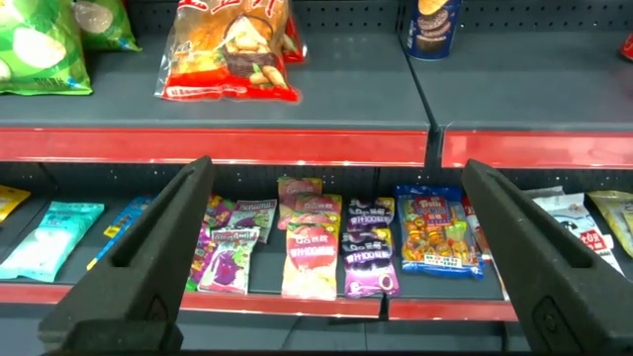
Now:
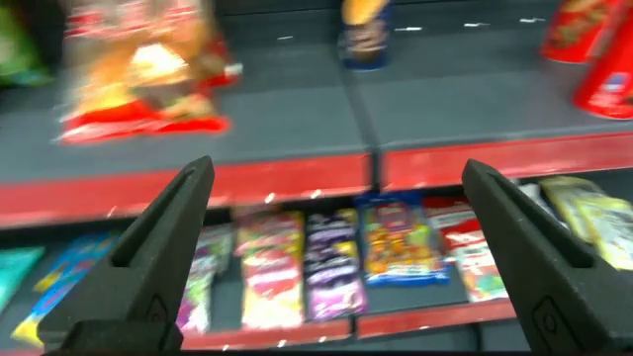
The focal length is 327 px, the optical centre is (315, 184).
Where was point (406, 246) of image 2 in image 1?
[443, 239]
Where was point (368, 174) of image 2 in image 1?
[425, 150]
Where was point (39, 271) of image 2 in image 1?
[102, 223]
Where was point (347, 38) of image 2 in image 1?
[417, 26]
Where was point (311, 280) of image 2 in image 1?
[347, 259]
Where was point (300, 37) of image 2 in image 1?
[368, 24]
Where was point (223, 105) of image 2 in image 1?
[294, 79]
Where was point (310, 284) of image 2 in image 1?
[345, 263]
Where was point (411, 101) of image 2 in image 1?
[473, 90]
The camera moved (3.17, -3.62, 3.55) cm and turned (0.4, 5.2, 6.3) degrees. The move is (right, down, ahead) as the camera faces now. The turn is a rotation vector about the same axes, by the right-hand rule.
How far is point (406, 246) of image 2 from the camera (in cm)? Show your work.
Match in image 1: (443, 239)
Lens distortion: small
Without the rotation = (443, 239) rotated by (-0.4, -5.2, -6.3) degrees = (415, 227)
Disparity in y = 227 - 246 = -19 px
Pixels from centre = 227 - 184 = 43 px
Depth = (focal length · move down - pixels from centre · move ahead) / disparity = (327 · (-3.62) - 43 · 3.55) / (-19) = (-1183.74 - 152.65) / (-19) = -1336.39 / (-19) = 70.3 cm
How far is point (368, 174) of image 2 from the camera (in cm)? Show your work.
Match in image 1: (425, 150)
Lens distortion: small
Without the rotation = (425, 150) rotated by (-0.4, -5.2, -6.3) degrees = (389, 143)
Disparity in y = 143 - 174 = -31 px
Pixels from centre = 143 - 184 = -41 px
Depth = (focal length · move down - pixels from centre · move ahead) / disparity = (327 · (-3.62) - (-41) · 3.55) / (-31) = (-1183.74 - (-145.55)) / (-31) = -1038.19 / (-31) = 33.5 cm
